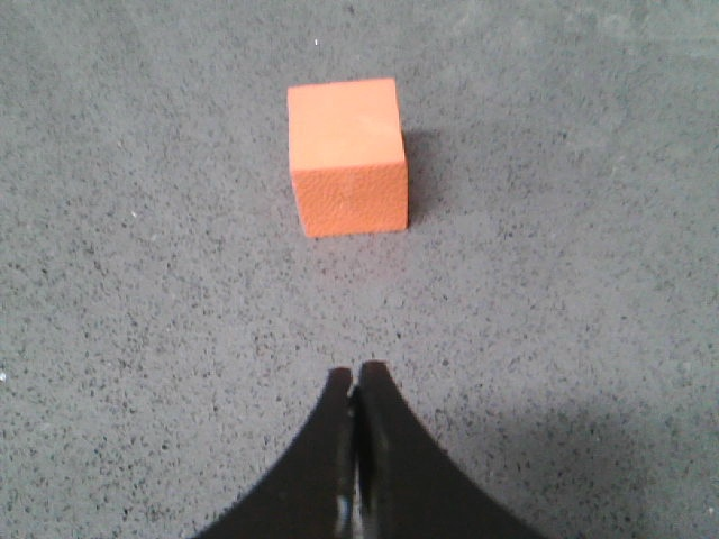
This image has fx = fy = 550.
TCP delta to the orange cube: 0.8 centimetres to the left, then 1.8 centimetres up, then 17.3 centimetres forward
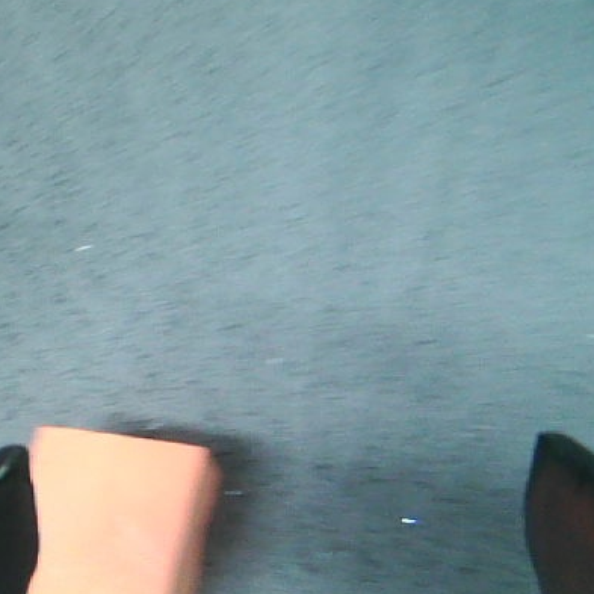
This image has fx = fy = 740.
TCP delta to the orange cube: 5.5 centimetres to the left, then 8.2 centimetres down, then 11.1 centimetres forward
